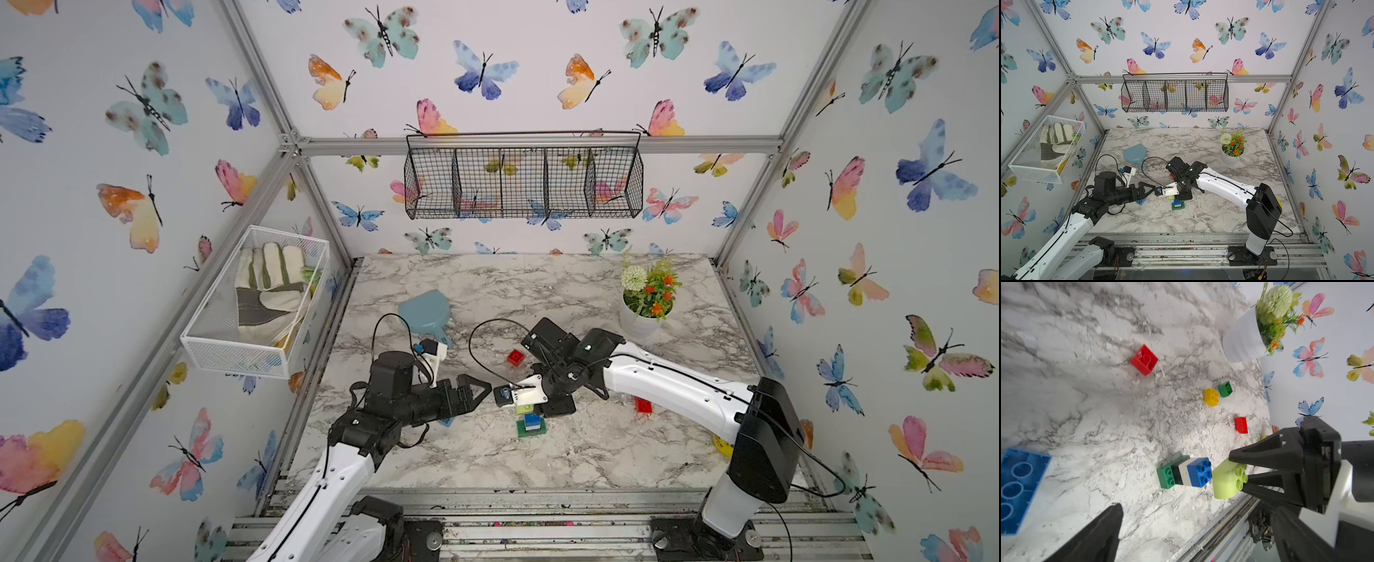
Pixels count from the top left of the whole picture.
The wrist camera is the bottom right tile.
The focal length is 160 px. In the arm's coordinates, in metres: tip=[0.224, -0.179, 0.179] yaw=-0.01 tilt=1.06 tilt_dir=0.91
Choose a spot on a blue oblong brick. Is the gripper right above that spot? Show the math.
Blue oblong brick: pixel (1007, 491)
Spot straight below the gripper: (1100, 493)
Gap right in the picture: about -0.080 m
Gap up in the picture: about 0.008 m
Picture right, in the arm's axes = (cos(yaw), sin(yaw)) = (cos(-0.01), sin(-0.01)) = (1.000, -0.010)
Picture up, in the arm's axes = (-sin(yaw), cos(yaw)) = (0.010, 1.000)
Move = gap right * picture right + gap up * picture up = -0.080 * (1.000, -0.010) + 0.008 * (0.010, 1.000) = (-0.080, 0.009) m
Goal = tip + move = (0.224, -0.179) + (-0.080, 0.009) = (0.144, -0.170) m
Length of the move = sqrt((-0.080)^2 + 0.009^2) = 0.081 m
Lined up (within 0.02 m)? 0.081 >= 0.02, so no
